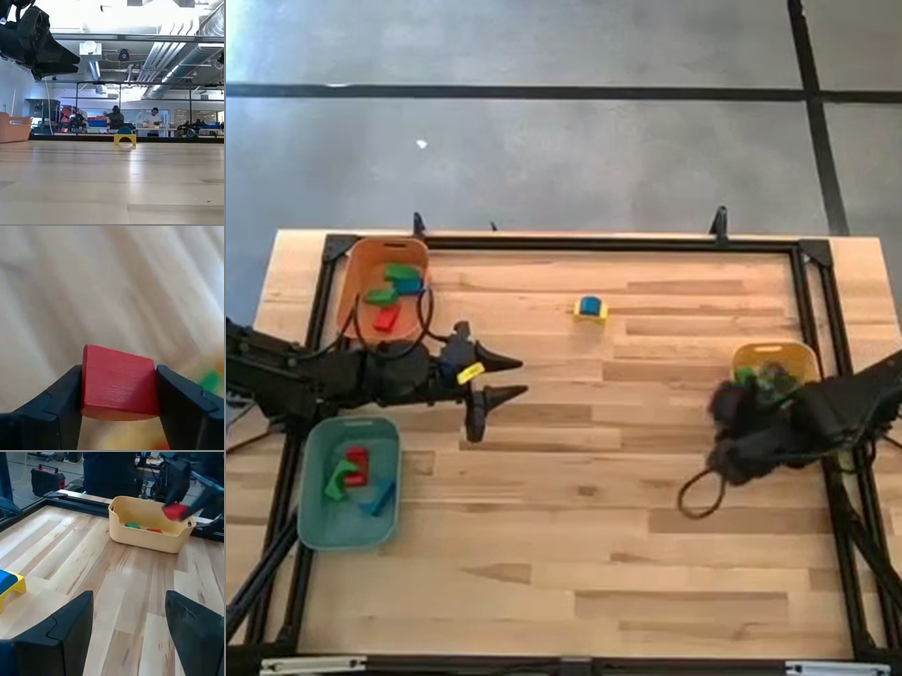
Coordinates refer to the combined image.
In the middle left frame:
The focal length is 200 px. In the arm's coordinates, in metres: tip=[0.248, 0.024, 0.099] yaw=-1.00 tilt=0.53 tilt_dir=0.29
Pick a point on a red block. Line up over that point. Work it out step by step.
Red block: pixel (120, 389)
Going straight down, the gripper lands at: (121, 372)
Offset right in the picture: about -0.006 m
Offset up in the picture: about -0.007 m
Picture right, in the arm's axes = (cos(yaw), sin(yaw)) = (cos(-1.00), sin(-1.00)) = (0.540, -0.841)
Picture up, in the arm's axes = (-sin(yaw), cos(yaw)) = (0.841, 0.540)
Move = offset right * picture right + offset up * picture up = -0.006 * (0.540, -0.841) + (-0.007) * (0.841, 0.540) = (-0.009, 0.001) m
New position = tip + move = (0.248, 0.024) + (-0.009, 0.001) = (0.239, 0.025) m
Length of the move = sqrt((-0.009)^2 + 0.001^2) = 0.009 m
Lined up before moving (within 0.02 m)? 0.009 < 0.02, so yes
